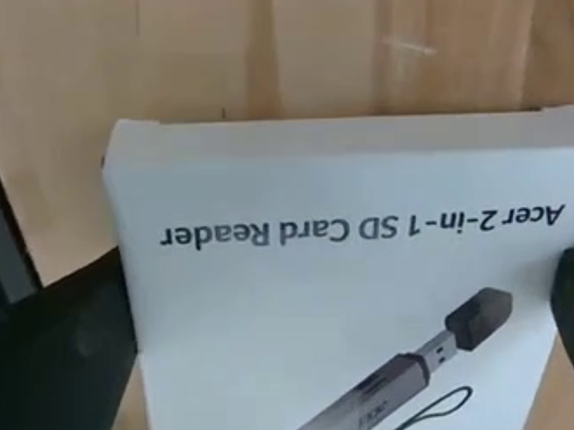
> Estimate depth: the flat white packet at [353, 295]. Reply in plain English.
Roughly 10.0 cm.
